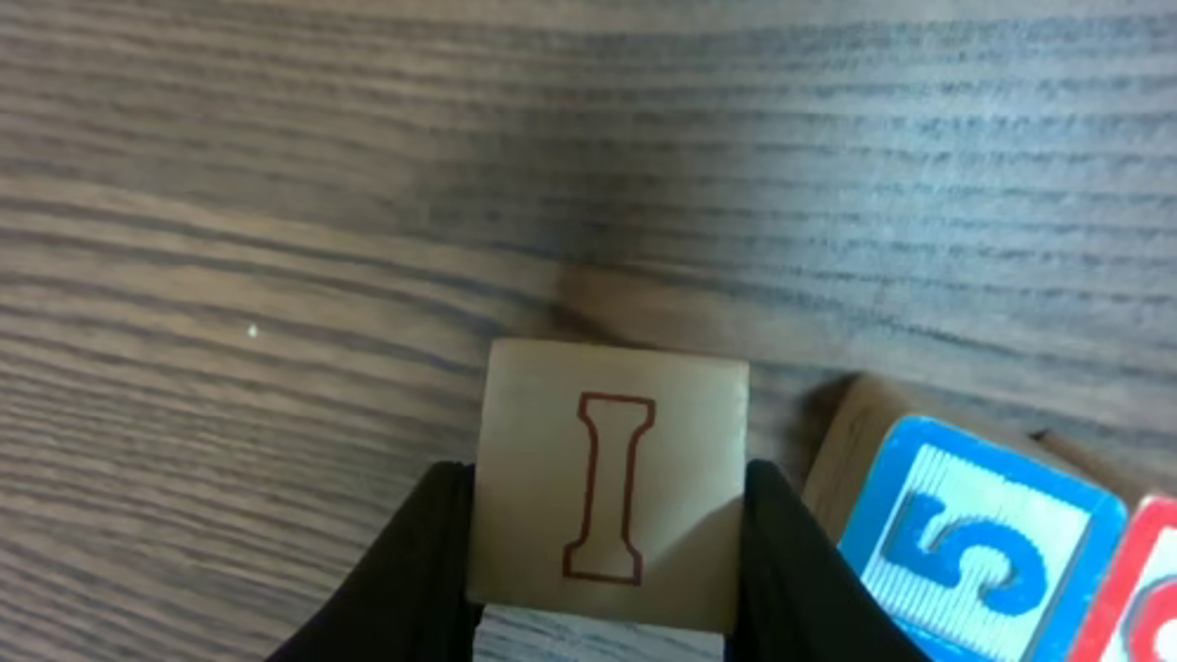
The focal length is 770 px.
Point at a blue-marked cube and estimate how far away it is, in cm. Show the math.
Pixel: (977, 542)
Endpoints: (855, 502), (1088, 602)
Apparent size = sqrt((1088 - 855)^2 + (602 - 502)^2) = 254 px
Actual size: about 3.0 cm
Depth = focal length * actual size / apparent size = 770 * 3.0 / 254 = 9.1 cm
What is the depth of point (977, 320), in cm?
12.5
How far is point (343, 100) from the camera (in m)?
0.144
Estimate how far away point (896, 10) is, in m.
0.128
